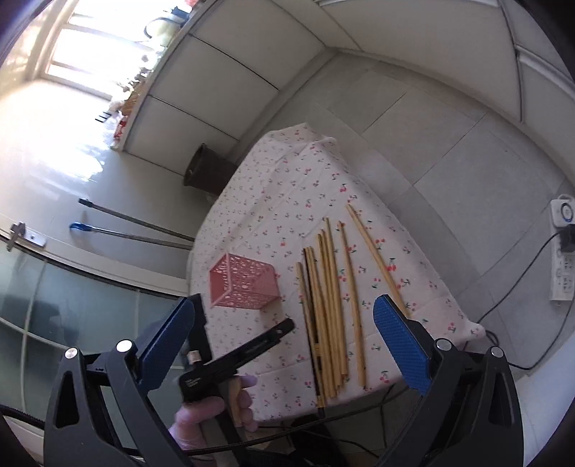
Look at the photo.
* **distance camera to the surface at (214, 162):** 108.4 centimetres
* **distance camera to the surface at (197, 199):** 128.2 centimetres
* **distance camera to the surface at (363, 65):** 76.2 centimetres
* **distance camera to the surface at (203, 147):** 114.3 centimetres
